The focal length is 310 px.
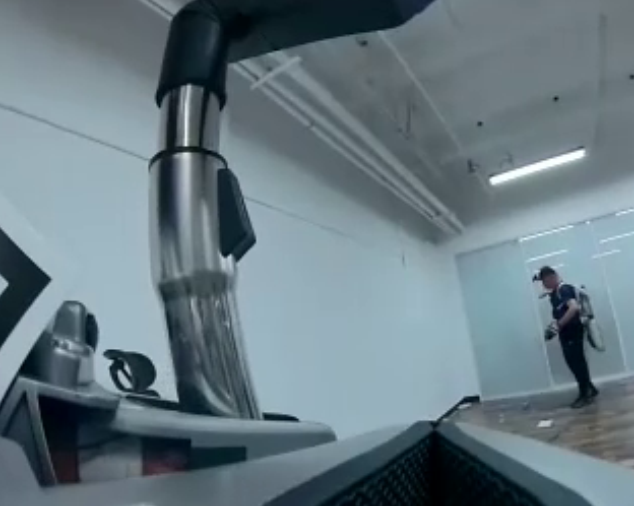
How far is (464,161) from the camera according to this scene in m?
4.17

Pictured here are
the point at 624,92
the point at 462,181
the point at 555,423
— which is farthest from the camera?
the point at 462,181

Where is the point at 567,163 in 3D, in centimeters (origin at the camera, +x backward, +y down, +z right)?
(-343.5, -144.9, 355.4)

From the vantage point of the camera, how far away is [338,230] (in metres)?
2.86

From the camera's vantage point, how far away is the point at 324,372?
2207 millimetres

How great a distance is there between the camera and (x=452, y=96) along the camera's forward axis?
315.2 cm

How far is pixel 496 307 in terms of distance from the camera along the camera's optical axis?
384.7 centimetres

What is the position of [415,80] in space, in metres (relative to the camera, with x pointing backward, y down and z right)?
(-2.163, -1.360, 0.671)

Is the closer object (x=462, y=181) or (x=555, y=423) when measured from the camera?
(x=555, y=423)

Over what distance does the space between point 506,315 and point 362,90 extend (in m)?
3.50

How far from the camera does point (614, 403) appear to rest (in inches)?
72.71

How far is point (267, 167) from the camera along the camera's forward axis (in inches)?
94.10

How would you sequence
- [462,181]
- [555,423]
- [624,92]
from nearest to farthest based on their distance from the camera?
[555,423], [624,92], [462,181]

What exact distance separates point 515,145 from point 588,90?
1321mm

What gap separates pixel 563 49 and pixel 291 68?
287.5 cm

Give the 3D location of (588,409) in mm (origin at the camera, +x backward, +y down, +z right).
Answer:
(-1999, 1606, 2550)

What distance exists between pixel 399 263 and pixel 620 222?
3.19 metres

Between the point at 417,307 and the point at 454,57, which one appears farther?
the point at 417,307

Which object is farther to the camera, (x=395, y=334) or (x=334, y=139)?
(x=395, y=334)

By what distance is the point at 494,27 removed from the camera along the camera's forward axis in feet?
7.37

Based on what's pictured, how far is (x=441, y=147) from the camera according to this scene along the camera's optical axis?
3.94m

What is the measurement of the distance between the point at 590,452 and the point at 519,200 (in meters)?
3.68

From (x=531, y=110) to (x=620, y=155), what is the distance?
1.64 metres
